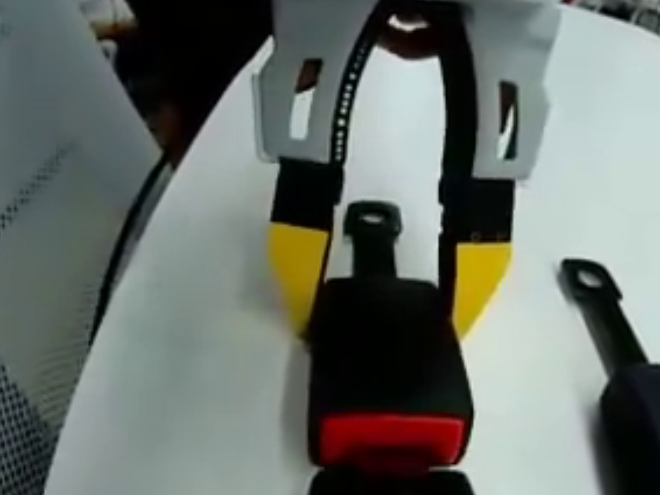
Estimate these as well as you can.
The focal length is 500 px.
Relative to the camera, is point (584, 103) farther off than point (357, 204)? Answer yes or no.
Yes.
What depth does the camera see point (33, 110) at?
~22.5cm.
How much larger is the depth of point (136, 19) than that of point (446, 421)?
~91.1cm.
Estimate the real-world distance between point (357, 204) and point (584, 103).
~36.0cm.
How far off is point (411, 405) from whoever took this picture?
~13.6cm.
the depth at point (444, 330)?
~16.3cm.
